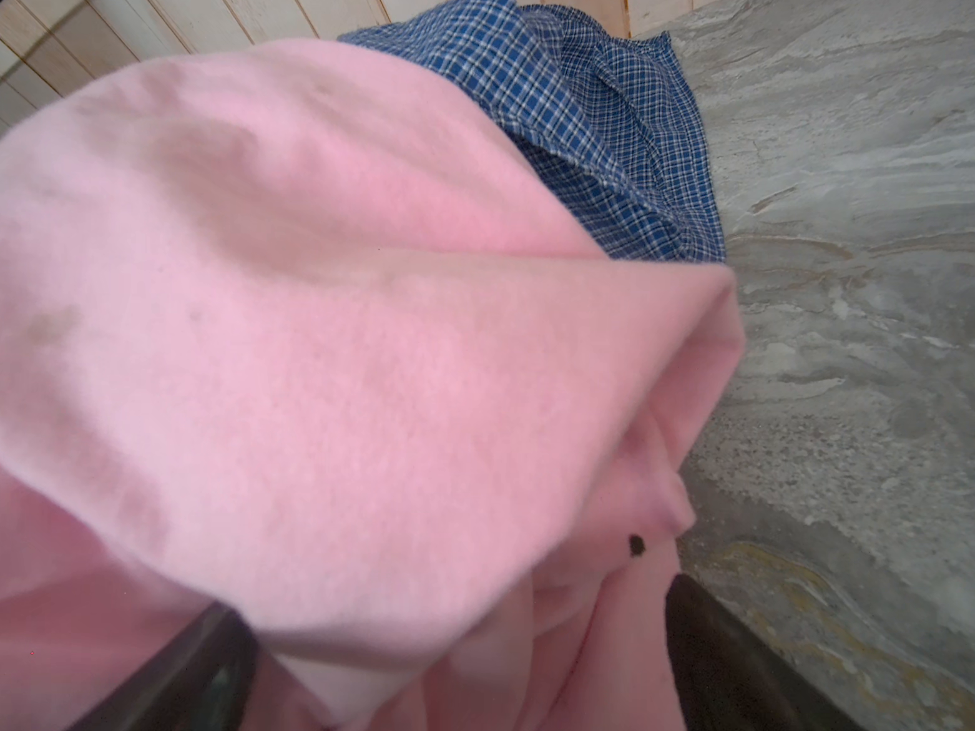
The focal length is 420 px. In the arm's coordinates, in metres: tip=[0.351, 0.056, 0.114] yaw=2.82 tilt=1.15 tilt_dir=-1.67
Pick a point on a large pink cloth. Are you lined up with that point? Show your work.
Large pink cloth: pixel (284, 372)
Going straight down, the gripper lands at: (569, 637)
Gap right in the picture ≈ -0.004 m
Gap up in the picture ≈ 0.025 m
Picture right, in the arm's axes = (cos(yaw), sin(yaw)) = (cos(2.82), sin(2.82)) = (-0.949, 0.316)
Picture up, in the arm's axes = (-sin(yaw), cos(yaw)) = (-0.316, -0.949)
Move = gap right · picture right + gap up · picture up = -0.004 · (-0.949, 0.316) + 0.025 · (-0.316, -0.949) = (-0.004, -0.025) m
Goal = tip + move = (0.351, 0.056) + (-0.004, -0.025) = (0.347, 0.031) m
Length of the move = √((-0.004)² + (-0.025)²) = 0.025 m
Lined up (within 0.02 m)? 0.025 ≥ 0.02, so no
